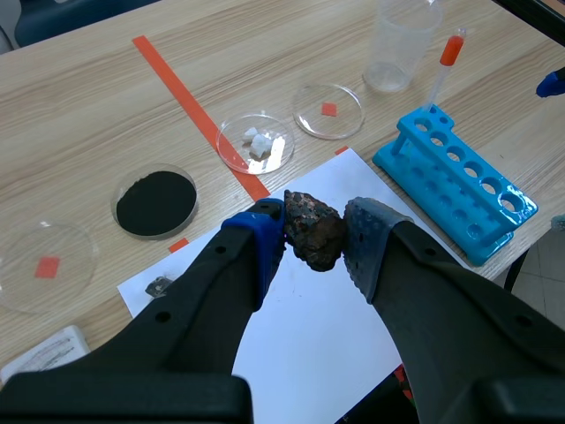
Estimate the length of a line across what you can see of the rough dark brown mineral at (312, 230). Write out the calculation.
Physical span ≈ 2.5 cm
Endpoints: (283, 230), (345, 232)
Span in the image = √((345 - 283)² + (232 - 230)²) = 62 px
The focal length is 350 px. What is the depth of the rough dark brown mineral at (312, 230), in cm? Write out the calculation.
Depth = focal length · physical span / span in the image = 350 · 2.5 / 62 = 14.1 cm
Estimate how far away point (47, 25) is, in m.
0.92
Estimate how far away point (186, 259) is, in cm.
34.3
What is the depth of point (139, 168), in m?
0.39
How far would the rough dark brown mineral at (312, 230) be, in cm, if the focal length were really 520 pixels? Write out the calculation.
Depth = focal length · physical span / span in the image = 520 · 2.5 / 62 = 21.0 cm
